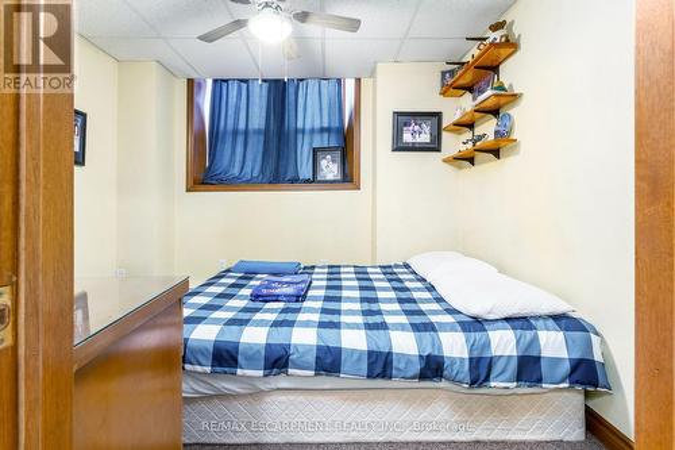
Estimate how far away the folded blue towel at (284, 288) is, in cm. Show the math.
Edges: (252, 289), (309, 289)
Real size ~ 32.4 cm
Size in the image = 309 - 252 = 57 px
Focal length ~ 380 px
Depth = focal length * real size / size in the image = 380 * 32.4 / 57 = 216.0 cm
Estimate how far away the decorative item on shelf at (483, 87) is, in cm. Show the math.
Edges: (471, 95), (495, 76)
Real size ~ 23.3 cm
Size in the image = sqrt((495 - 471)**2 + (95 - 76)**2) = 31 px
Depth = focal length * real size / size in the image = 380 * 23.3 / 31 = 285.6 cm
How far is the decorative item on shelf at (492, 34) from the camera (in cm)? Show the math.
Edges: (465, 37), (509, 30)
Real size ~ 29.7 cm
Size in the image = sqrt((509 - 465)**2 + (37 - 30)**2) = 45 px
Depth = focal length * real size / size in the image = 380 * 29.7 / 45 = 250.8 cm
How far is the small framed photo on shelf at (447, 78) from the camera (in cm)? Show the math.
Edges: (457, 68), (440, 85)
Real size ~ 22.1 cm
Size in the image = sqrt((457 - 440)**2 + (85 - 68)**2) = 24 px
Depth = focal length * real size / size in the image = 380 * 22.1 / 24 = 349.9 cm
